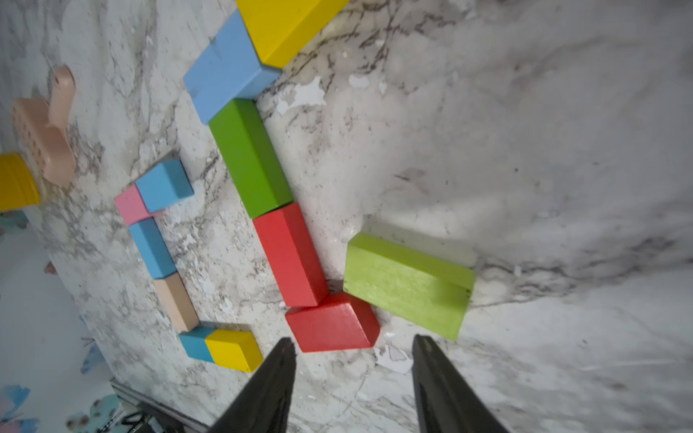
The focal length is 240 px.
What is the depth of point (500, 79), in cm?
8.9
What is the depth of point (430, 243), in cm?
11.9
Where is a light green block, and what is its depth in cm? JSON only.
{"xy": [406, 284], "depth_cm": 11.5}
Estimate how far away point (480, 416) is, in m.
0.061
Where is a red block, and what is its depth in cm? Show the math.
Position in the image: (291, 255)
Edge pixels: (274, 210), (311, 306)
Apparent size = sqrt((311 - 274)^2 + (306 - 210)^2) = 103 px
Real size ≈ 6.0 cm
Depth = focal length * real size / apparent size = 240 * 6.0 / 103 = 14.0 cm
